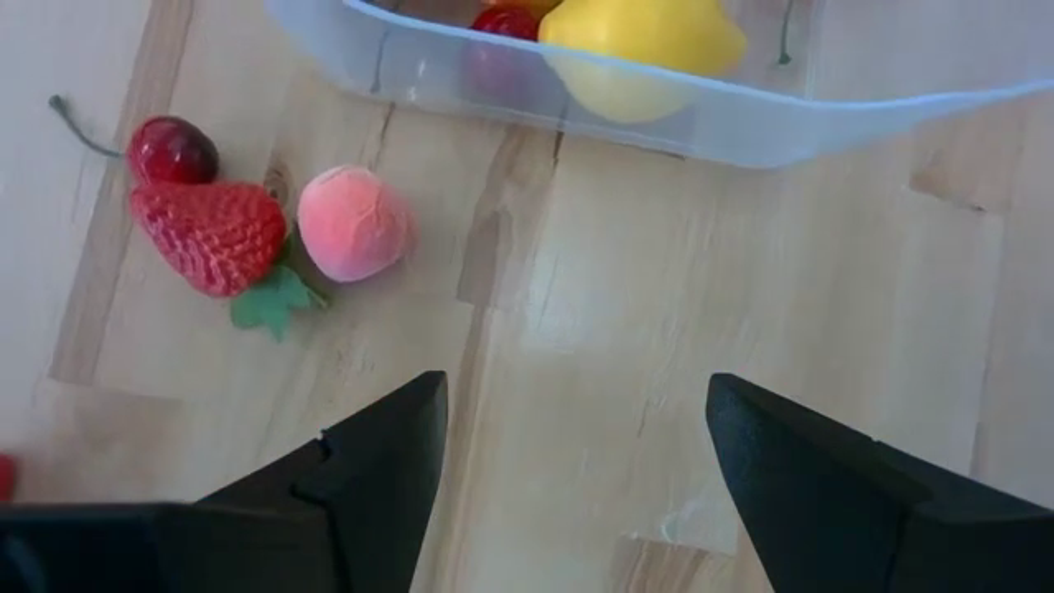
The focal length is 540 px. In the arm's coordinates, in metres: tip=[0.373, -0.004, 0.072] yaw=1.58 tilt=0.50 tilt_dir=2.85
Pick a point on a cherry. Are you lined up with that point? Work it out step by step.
Cherry: at (173, 149)
Going straight down, the gripper lands at: (532, 387)
Error right in the image ~ -0.102 m
Error up in the image ~ 0.067 m
Image right, in the arm's axes = (cos(yaw), sin(yaw)) = (cos(1.58), sin(1.58)) = (-0.009, 1.000)
Image up, in the arm's axes = (-sin(yaw), cos(yaw)) = (-1.000, -0.009)
Move = error right * image right + error up * image up = -0.102 * (-0.009, 1.000) + 0.067 * (-1.000, -0.009) = (-0.066, -0.103) m
Target = tip + move = (0.373, -0.004) + (-0.066, -0.103) = (0.307, -0.107) m
Length of the move = sqrt((-0.066)**2 + (-0.103)**2) = 0.122 m
Lined up (within 0.02 m)? 0.122 >= 0.02, so no
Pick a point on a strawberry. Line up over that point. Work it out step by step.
Strawberry: at (208, 234)
Going straight down, the gripper lands at: (532, 387)
Error right in the image ~ -0.088 m
Error up in the image ~ 0.040 m
Image right, in the arm's axes = (cos(yaw), sin(yaw)) = (cos(1.58), sin(1.58)) = (-0.009, 1.000)
Image up, in the arm's axes = (-sin(yaw), cos(yaw)) = (-1.000, -0.009)
Move = error right * image right + error up * image up = -0.088 * (-0.009, 1.000) + 0.040 * (-1.000, -0.009) = (-0.039, -0.088) m
Target = tip + move = (0.373, -0.004) + (-0.039, -0.088) = (0.334, -0.092) m
Length of the move = sqrt((-0.039)**2 + (-0.088)**2) = 0.096 m
Lined up already (within 0.02 m)? 0.096 >= 0.02, so no
